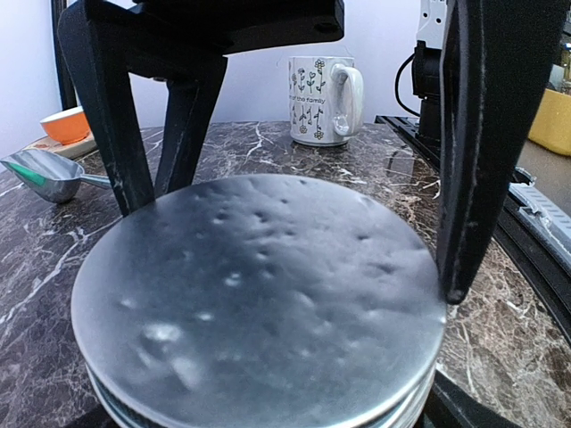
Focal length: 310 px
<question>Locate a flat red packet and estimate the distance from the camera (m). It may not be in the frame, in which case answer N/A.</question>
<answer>N/A</answer>
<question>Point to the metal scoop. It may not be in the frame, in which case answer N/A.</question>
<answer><45, 174></answer>
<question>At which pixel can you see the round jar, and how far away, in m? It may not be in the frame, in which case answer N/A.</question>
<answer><260, 295>, 0.055 m</answer>
